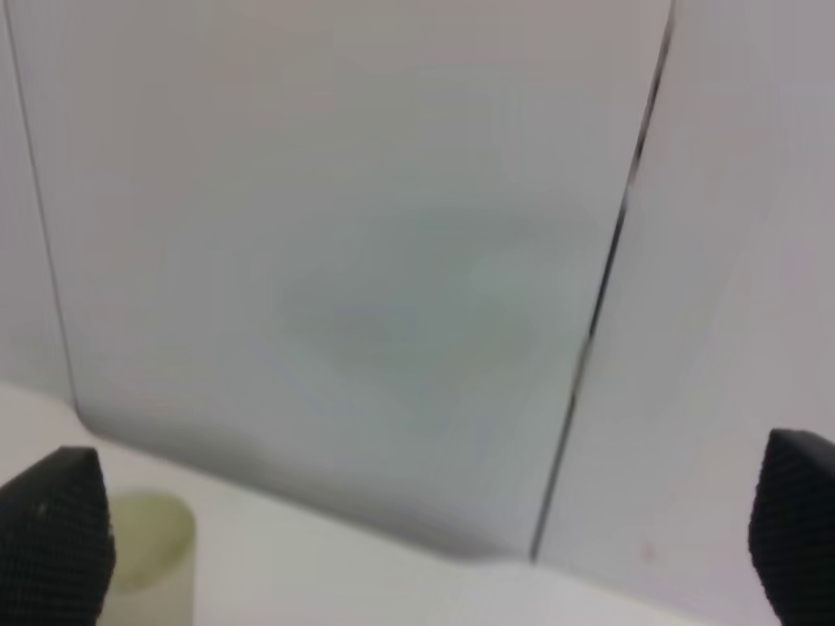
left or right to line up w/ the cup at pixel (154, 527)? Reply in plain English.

In this image, the cup at pixel (154, 527) sits on the gripper's left.

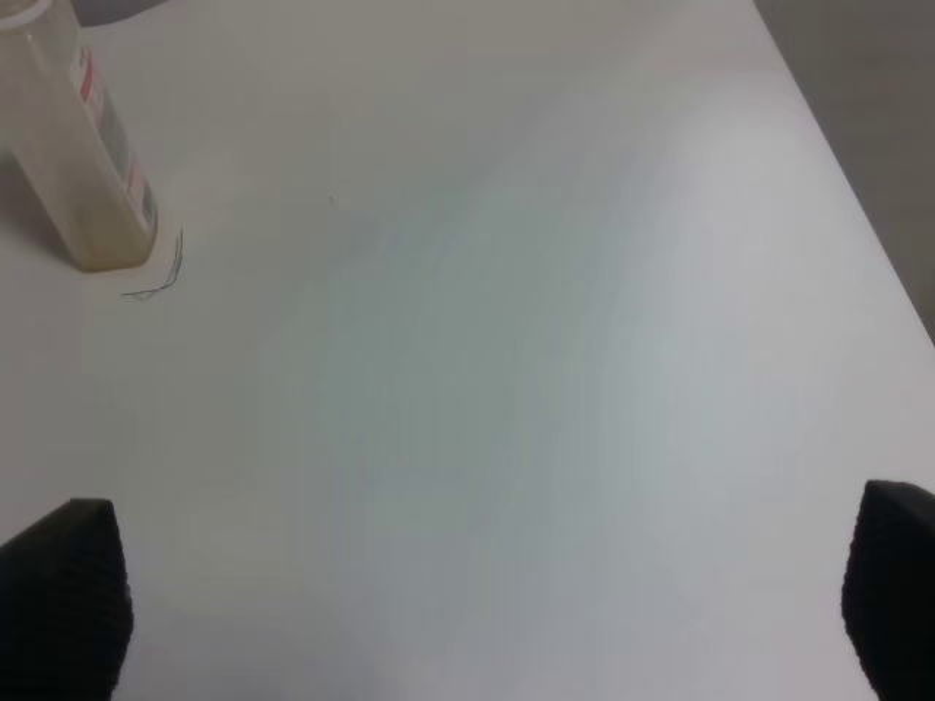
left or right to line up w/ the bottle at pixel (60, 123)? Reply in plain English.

In this image, the bottle at pixel (60, 123) sits on the gripper's left.

